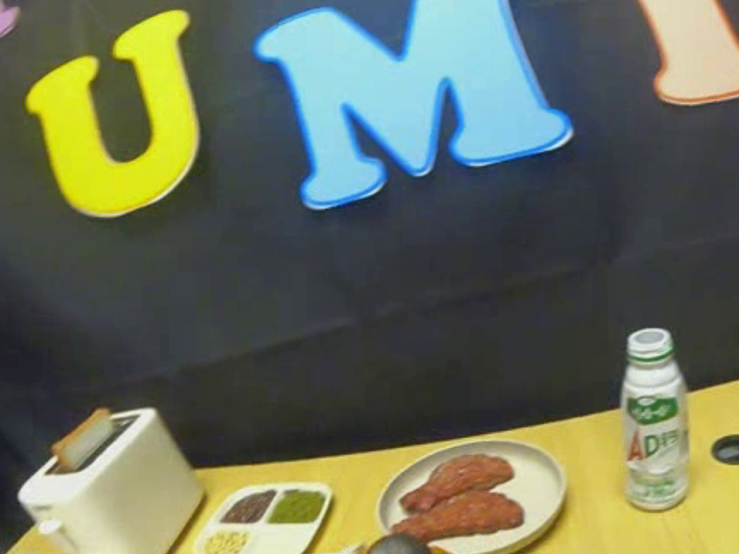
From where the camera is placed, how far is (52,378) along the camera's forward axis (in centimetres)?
86.5

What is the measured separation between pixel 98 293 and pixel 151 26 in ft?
1.56

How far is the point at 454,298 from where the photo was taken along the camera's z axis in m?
0.72

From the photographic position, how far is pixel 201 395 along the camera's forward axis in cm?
82.2

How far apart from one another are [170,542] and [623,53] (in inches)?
34.48

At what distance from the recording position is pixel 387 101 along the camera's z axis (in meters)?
0.68

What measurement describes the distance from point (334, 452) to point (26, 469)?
68.0cm

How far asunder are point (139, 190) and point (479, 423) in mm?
627

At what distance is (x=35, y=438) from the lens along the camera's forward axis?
0.91 m

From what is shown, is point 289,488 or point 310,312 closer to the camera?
point 289,488

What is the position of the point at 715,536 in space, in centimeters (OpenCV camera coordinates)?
(29.3, 24.5, 36.0)

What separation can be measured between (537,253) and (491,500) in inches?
13.79

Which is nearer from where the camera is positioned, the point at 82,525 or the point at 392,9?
the point at 82,525

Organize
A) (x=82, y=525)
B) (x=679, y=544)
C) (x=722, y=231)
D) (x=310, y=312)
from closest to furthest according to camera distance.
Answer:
(x=679, y=544)
(x=82, y=525)
(x=722, y=231)
(x=310, y=312)

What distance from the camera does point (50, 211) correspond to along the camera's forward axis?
0.80 metres

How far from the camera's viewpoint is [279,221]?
2.469 feet

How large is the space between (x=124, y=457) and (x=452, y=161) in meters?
0.57

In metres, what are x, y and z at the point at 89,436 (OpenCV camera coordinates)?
(-0.349, 0.215, 0.605)

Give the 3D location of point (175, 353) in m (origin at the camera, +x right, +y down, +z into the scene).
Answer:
(-0.298, 0.127, 0.815)

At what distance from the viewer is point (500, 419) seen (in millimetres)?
740

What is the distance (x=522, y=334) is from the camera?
2.328 ft

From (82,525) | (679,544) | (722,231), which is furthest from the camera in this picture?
(722,231)

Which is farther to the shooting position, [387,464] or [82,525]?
[387,464]
